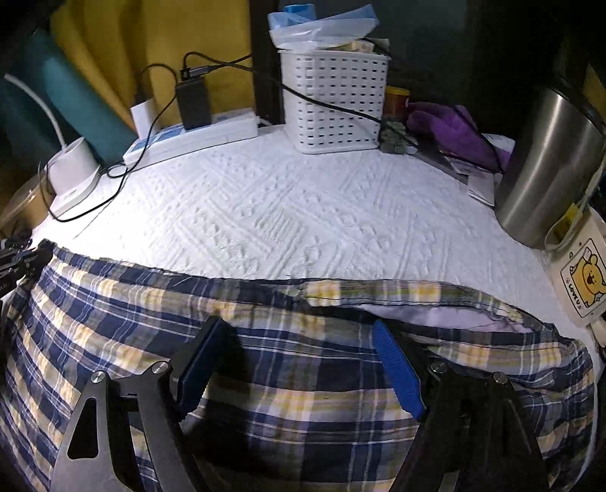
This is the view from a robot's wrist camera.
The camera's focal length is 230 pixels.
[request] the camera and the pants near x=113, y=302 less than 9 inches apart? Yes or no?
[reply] yes
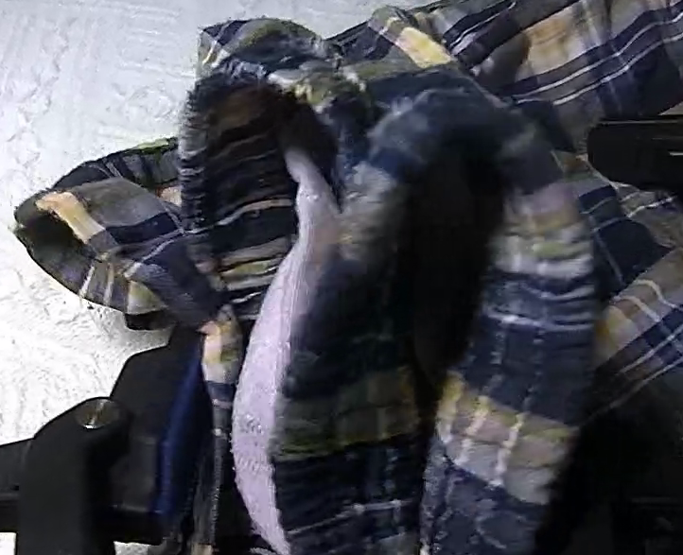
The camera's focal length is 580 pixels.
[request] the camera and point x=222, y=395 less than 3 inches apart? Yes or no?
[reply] no
